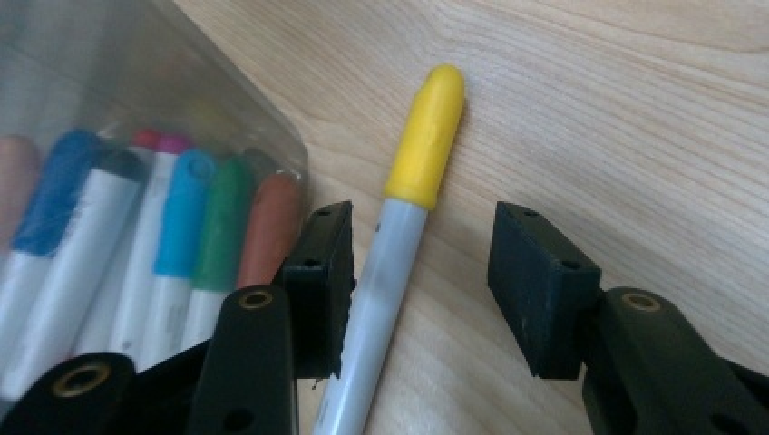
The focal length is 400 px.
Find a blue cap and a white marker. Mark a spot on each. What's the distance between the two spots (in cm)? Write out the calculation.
Blue cap: pixel (196, 165), depth ≈ 14.4 cm
White marker: pixel (436, 109), depth ≈ 12.2 cm
Difference in the image plane ≈ 8.6 cm
Depth difference = 14.4 - 12.2 = 2.2 cm
Total distance = √(difference in the image plane² + depth difference²) = √(8.6² + 2.2²) = 8.9 cm
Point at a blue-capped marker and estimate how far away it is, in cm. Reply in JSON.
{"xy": [175, 260], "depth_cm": 13.7}
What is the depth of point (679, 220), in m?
0.11
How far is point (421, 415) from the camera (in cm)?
12.2
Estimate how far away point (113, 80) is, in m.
0.16
